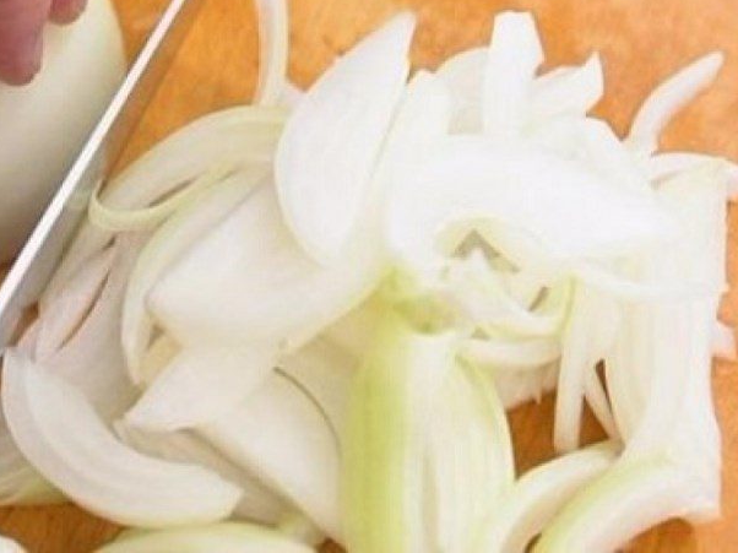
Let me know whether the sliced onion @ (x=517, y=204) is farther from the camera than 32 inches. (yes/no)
no
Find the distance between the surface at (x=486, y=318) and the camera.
Close to 49.6 centimeters.
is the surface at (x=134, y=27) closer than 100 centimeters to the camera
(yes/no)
yes
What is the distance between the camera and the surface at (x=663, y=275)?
51.4 centimeters or so.
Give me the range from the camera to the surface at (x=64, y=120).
It's about 52.2 centimeters away.
